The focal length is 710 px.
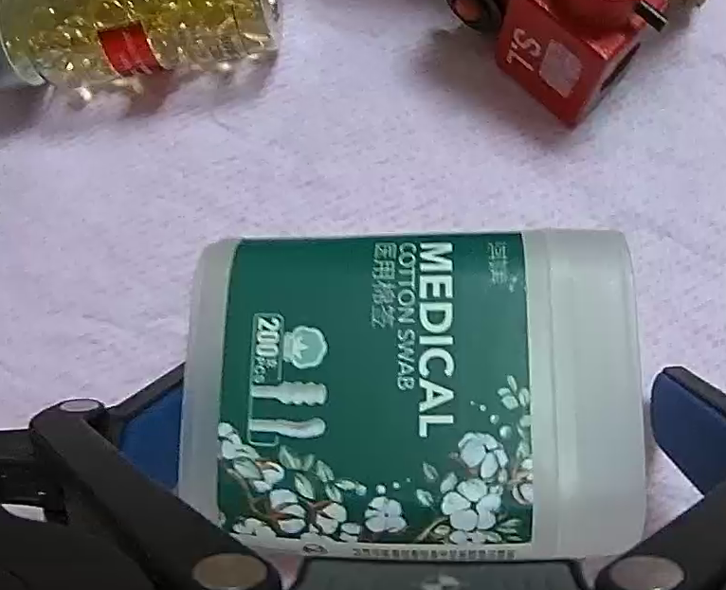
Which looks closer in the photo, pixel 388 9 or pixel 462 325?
pixel 462 325

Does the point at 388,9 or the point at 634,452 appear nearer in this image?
the point at 634,452

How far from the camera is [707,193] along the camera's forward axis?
168 mm

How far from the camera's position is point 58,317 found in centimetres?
17.5

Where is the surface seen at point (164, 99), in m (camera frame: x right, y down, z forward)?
(-0.057, -0.053, 0.189)

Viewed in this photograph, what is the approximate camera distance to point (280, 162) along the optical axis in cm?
18.1

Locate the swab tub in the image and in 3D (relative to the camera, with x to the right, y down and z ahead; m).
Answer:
(412, 391), at (0.008, 0.017, 0.120)

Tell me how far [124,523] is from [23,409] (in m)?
0.12

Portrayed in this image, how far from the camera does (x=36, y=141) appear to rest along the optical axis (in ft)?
0.62

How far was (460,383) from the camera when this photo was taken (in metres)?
0.12

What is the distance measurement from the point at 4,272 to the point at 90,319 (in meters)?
0.03

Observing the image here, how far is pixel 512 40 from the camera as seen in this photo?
16.6 cm

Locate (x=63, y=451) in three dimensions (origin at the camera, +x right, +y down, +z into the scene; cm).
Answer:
(-3.8, 2.0, 8.2)

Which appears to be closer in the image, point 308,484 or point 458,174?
point 308,484

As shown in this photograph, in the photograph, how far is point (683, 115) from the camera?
17.4 cm

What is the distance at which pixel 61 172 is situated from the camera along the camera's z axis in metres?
0.19

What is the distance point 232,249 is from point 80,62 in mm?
81

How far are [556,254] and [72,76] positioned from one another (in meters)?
0.14
